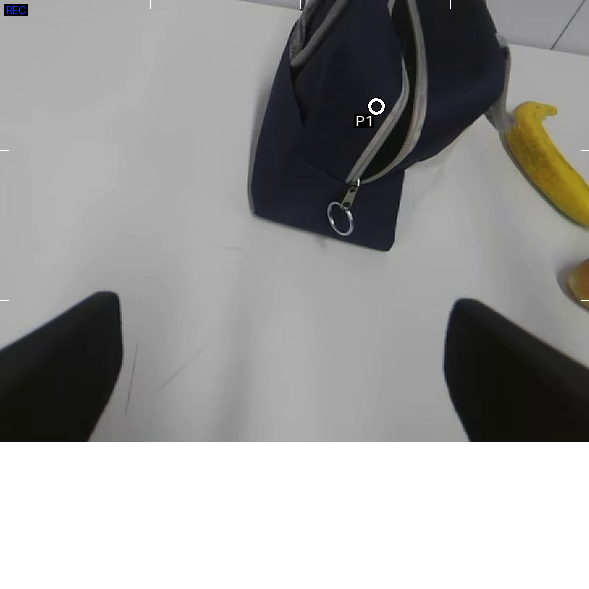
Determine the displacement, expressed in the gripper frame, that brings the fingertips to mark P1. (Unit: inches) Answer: 2 inches to the right, 1 inch up and 9 inches forward.
